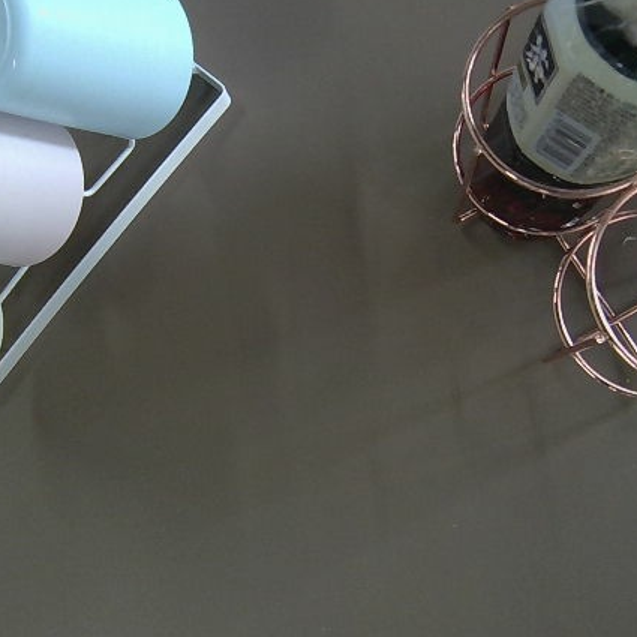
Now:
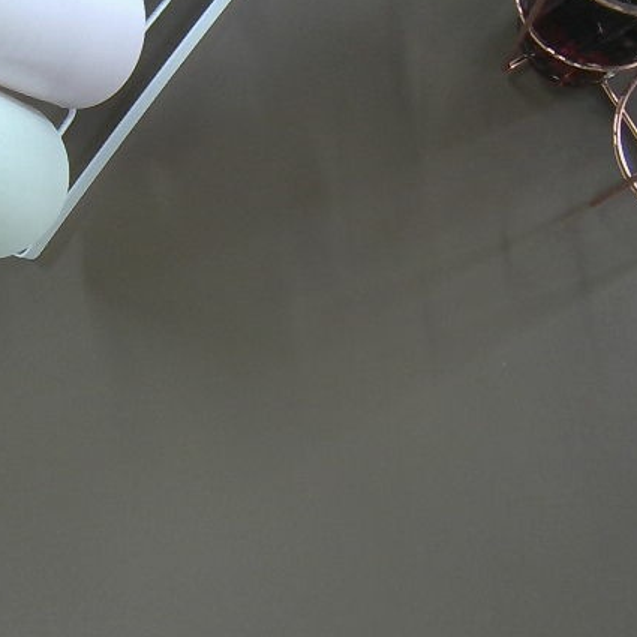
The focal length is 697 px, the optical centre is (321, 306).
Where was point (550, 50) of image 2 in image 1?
[490, 213]
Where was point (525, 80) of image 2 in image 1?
[477, 231]
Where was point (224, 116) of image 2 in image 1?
[178, 261]
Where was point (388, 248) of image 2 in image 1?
[337, 398]
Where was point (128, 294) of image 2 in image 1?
[74, 438]
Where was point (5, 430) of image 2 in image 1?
out of view
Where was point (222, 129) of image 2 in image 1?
[176, 274]
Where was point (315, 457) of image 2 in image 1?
[255, 620]
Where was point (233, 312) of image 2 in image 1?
[177, 460]
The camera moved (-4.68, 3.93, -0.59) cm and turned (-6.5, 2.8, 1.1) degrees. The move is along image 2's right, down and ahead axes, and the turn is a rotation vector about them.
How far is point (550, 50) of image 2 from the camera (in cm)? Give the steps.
In image 1: (490, 213)
Lens distortion: small
Without the rotation = (490, 213) rotated by (6.5, -2.8, -1.1) degrees = (455, 129)
Shift in x = 455 - 550 = -95 px
Pixels from centre = 455 - 321 = 134 px
Depth = (focal length * move right - pixels from centre * move ahead) / shift = (697 * (-4.68) - 134 * (-0.59)) / (-95) = (-3261.96 - (-79.06)) / (-95) = -3182.9 / (-95) = 33.5 cm
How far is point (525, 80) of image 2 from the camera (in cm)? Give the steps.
In image 1: (477, 231)
Lens distortion: small
Without the rotation = (477, 231) rotated by (6.5, -2.8, -1.1) degrees = (442, 148)
Shift in x = 442 - 525 = -83 px
Pixels from centre = 442 - 321 = 121 px
Depth = (focal length * move right - pixels from centre * move ahead) / shift = (697 * (-4.68) - 121 * (-0.59)) / (-83) = (-3261.96 - (-71.39)) / (-83) = -3190.57 / (-83) = 38.4 cm
